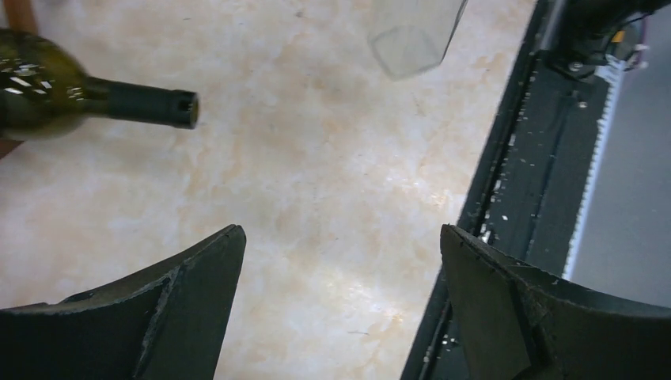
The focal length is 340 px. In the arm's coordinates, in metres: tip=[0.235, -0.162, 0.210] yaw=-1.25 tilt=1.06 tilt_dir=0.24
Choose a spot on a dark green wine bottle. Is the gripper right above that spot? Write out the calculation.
Dark green wine bottle: pixel (52, 95)
Spot straight below the gripper: (311, 245)
Gap right in the image ≈ -0.183 m
Gap up in the image ≈ 0.096 m
Image right, in the arm's axes = (cos(yaw), sin(yaw)) = (cos(-1.25), sin(-1.25)) = (0.315, -0.949)
Image up, in the arm's axes = (-sin(yaw), cos(yaw)) = (0.949, 0.315)
Move = gap right × image right + gap up × image up = -0.183 × (0.315, -0.949) + 0.096 × (0.949, 0.315) = (0.033, 0.204) m
Target = tip + move = (0.235, -0.162) + (0.033, 0.204) = (0.268, 0.042) m
Length of the move = √(0.033² + 0.204²) = 0.207 m
Lined up (within 0.02 m)? 0.207 ≥ 0.02, so no
